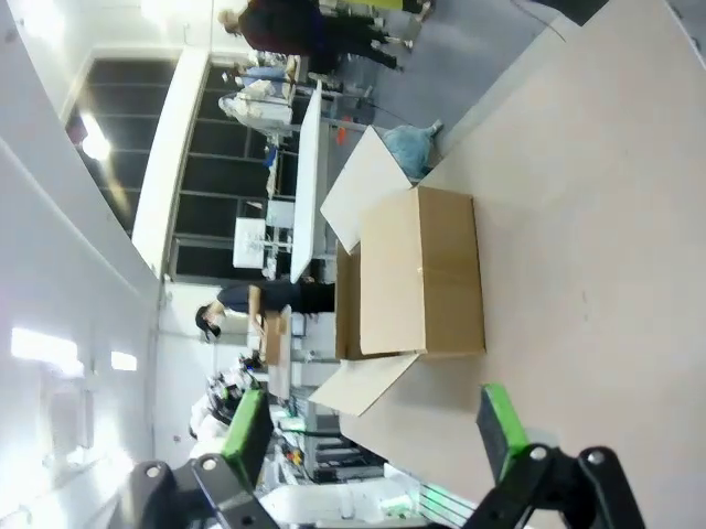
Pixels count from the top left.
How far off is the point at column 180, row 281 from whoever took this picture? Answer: 5181 millimetres.
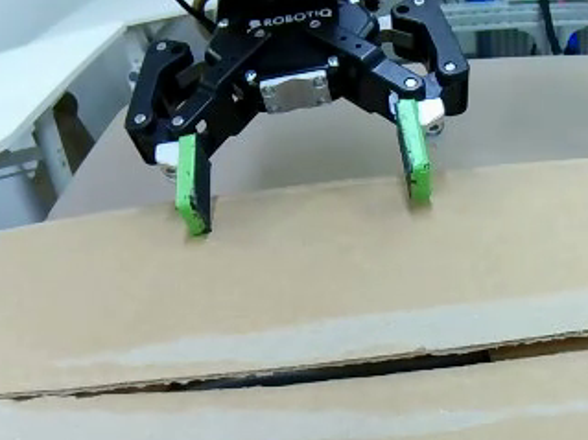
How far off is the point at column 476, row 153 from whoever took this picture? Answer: 518 millimetres.
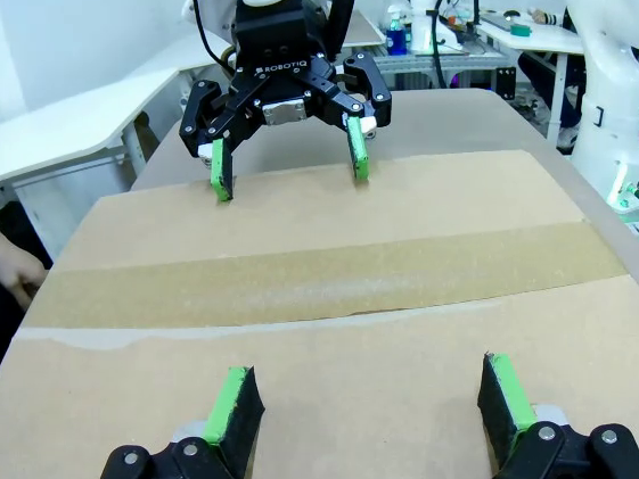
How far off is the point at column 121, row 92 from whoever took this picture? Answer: 988 millimetres.
